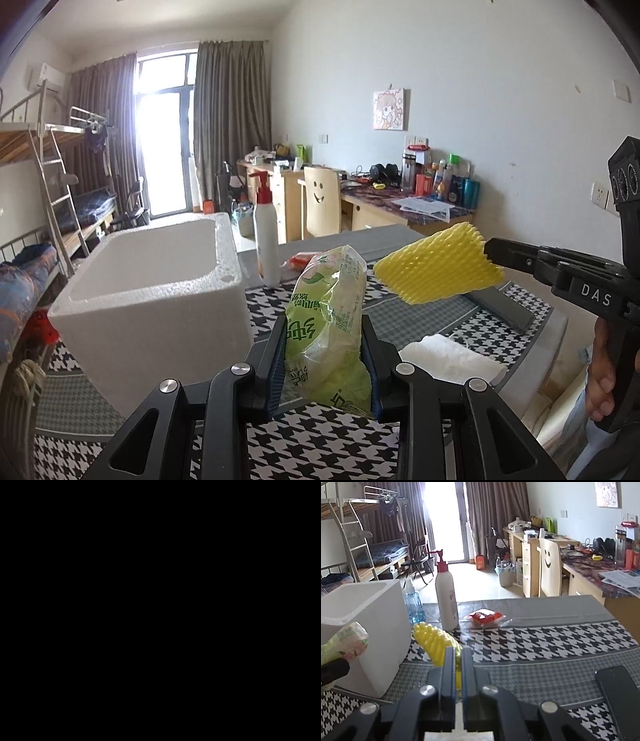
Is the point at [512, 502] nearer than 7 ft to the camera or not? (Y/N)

N.

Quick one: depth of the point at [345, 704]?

Around 0.8 ft.

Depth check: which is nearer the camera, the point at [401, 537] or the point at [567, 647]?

The point at [567, 647].

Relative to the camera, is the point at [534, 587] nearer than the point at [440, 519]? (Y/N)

Y.

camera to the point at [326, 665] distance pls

Around 0.4 ft.

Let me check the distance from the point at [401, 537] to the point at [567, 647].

Around 12.8 ft.

